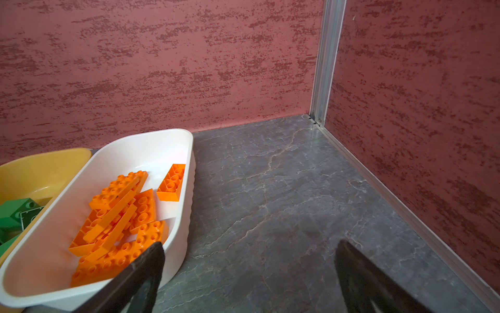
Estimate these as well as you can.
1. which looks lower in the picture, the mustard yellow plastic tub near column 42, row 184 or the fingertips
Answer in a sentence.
In the picture, the fingertips appear lower than the mustard yellow plastic tub near column 42, row 184.
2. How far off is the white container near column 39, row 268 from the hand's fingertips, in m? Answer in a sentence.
From the end effector fingertips to the white container near column 39, row 268 it is 0.241 m.
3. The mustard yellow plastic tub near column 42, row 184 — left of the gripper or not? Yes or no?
Yes
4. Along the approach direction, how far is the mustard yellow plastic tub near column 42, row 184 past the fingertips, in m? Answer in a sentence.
Projected onto the approach axis, the distance from the fingertips to the mustard yellow plastic tub near column 42, row 184 comes to 0.206 m.
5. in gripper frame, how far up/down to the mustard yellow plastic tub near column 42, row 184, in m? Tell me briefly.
You'd move 0.108 m down.
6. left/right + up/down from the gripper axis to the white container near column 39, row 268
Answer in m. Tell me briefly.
The gripper should go 0.214 m left and 0.096 m down.
